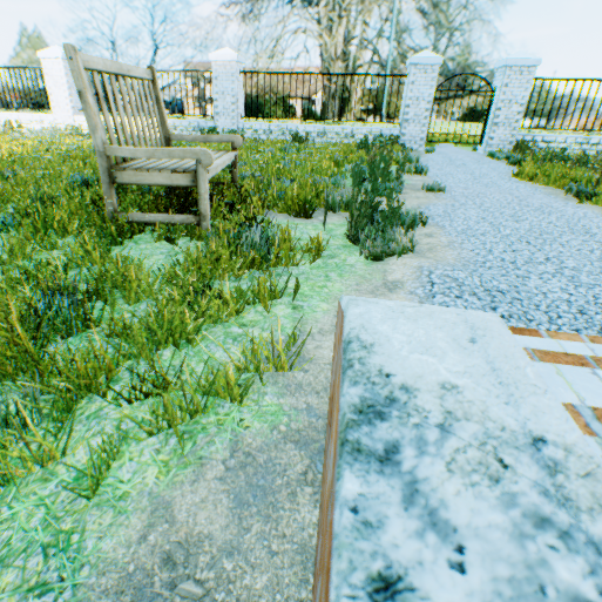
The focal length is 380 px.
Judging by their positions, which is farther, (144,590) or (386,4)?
(386,4)

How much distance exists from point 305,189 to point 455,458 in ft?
14.1

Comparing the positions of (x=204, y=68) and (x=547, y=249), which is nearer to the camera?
(x=547, y=249)

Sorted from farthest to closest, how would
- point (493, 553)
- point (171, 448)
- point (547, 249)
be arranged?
point (547, 249) > point (171, 448) > point (493, 553)

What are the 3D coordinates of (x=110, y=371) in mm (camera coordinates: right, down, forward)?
(-810, 296, 1554)

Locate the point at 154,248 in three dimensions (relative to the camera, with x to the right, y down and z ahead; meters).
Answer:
(-1.20, -0.43, 2.98)

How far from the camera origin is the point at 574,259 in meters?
3.04

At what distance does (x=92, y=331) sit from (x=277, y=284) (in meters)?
1.04

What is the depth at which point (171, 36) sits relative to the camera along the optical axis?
51431 millimetres

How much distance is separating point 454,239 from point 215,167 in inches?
88.4

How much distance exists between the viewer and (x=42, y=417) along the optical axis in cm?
136

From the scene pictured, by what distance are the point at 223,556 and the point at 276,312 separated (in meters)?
1.31

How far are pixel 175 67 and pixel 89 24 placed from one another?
11.6 meters

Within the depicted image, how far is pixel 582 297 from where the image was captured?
250 cm

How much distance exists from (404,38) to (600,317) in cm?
6671

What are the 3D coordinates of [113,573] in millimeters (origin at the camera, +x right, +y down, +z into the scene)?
(-475, 683, 937)

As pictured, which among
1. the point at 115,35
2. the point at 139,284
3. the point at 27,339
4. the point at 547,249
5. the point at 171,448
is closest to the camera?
the point at 171,448

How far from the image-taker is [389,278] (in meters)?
2.66

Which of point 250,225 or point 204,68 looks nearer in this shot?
point 250,225

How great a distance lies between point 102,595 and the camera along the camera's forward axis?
0.89 metres

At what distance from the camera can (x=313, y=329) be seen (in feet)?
6.65

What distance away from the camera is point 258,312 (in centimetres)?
215

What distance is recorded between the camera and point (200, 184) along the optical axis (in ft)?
9.83
